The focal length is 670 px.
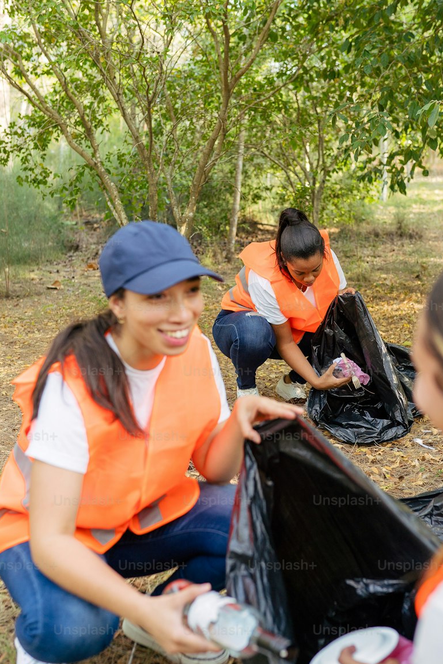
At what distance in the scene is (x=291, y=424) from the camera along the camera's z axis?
165 cm

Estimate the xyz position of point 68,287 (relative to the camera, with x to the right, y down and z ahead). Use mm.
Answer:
(-1729, -502, 7665)

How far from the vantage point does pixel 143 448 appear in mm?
1651

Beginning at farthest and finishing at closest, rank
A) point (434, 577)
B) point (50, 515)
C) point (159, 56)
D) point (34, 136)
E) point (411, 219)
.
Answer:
point (411, 219) → point (34, 136) → point (159, 56) → point (50, 515) → point (434, 577)

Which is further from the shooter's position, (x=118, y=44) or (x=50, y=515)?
(x=118, y=44)

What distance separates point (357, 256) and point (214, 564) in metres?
7.27

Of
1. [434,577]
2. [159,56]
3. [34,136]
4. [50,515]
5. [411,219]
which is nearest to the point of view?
[434,577]

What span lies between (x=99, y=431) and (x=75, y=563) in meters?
0.29

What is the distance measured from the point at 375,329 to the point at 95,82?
13.8 feet

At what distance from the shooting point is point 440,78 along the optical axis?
490cm

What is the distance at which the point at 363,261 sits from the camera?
8.29 metres

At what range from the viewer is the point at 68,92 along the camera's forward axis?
555cm

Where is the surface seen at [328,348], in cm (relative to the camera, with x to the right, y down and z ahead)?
(58, 9, 361)

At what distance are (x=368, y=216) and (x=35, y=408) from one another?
9.77 meters

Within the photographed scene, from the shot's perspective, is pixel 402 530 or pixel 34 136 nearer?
pixel 402 530

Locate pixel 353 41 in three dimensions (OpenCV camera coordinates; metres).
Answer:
(0.94, -2.07, 4.74)

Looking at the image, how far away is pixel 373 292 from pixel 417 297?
46 cm

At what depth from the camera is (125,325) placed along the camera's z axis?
5.41 feet

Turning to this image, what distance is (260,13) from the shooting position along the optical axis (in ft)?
18.1

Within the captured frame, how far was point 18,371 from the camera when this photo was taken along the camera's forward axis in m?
4.83

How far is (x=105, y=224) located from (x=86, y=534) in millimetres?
8544

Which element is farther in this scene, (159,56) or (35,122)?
(35,122)

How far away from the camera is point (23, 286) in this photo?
7.62 meters
